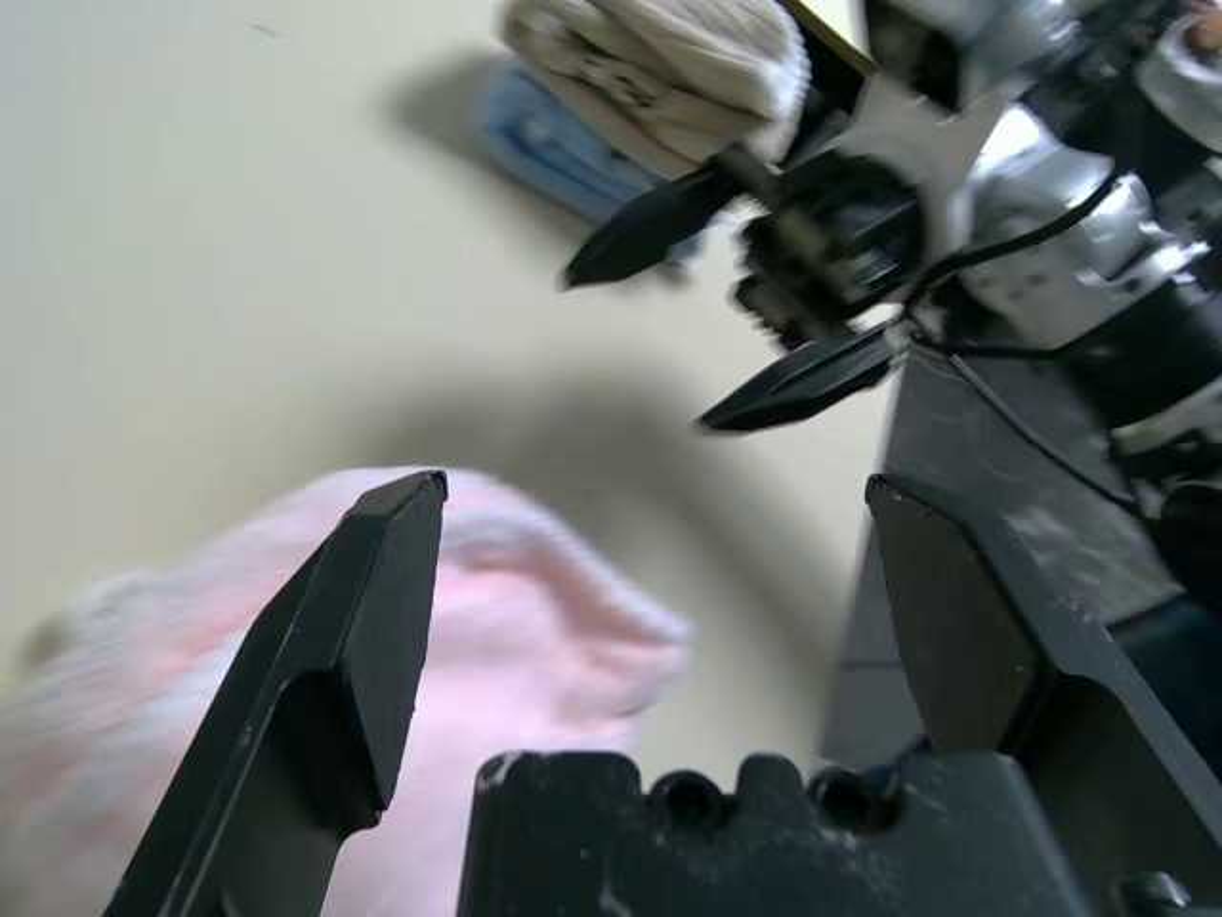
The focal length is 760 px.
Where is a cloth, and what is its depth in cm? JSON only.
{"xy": [676, 81], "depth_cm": 39.2}
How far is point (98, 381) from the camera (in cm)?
24.8
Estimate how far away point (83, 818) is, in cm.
17.3
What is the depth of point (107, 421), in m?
0.243
